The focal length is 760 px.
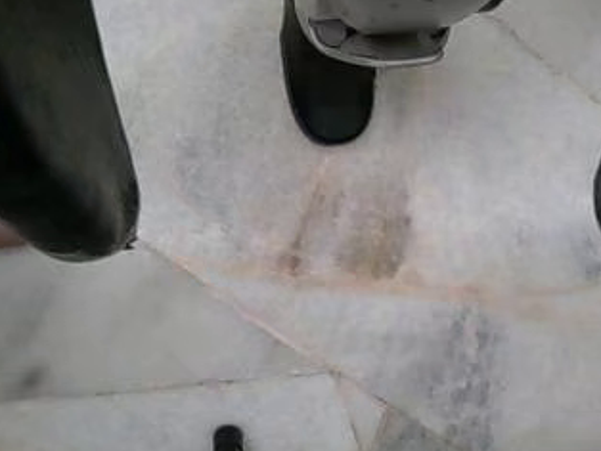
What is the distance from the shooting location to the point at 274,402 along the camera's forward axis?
0.672m

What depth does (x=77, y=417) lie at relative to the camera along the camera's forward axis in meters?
0.676

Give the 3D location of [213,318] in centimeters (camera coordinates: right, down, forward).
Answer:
(-7.5, 8.1, 67.2)

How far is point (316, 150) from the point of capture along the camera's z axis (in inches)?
26.02

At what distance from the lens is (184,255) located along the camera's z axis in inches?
26.35

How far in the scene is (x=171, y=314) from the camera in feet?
2.207

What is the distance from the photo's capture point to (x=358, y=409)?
2.187 feet

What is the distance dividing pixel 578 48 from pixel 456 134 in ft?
0.423

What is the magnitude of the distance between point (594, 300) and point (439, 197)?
0.172m

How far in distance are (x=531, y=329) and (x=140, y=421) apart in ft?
1.175

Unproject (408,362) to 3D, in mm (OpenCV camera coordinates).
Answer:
(98, 123, 678)

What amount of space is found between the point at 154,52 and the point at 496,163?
0.305 meters

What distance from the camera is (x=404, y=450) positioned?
26.31 inches

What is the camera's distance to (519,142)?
2.165 feet

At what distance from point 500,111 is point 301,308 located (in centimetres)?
24.4

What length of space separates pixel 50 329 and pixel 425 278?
330mm

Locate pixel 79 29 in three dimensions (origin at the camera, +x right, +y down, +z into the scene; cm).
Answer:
(-2.3, -2.1, 8.4)

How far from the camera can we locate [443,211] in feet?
2.184
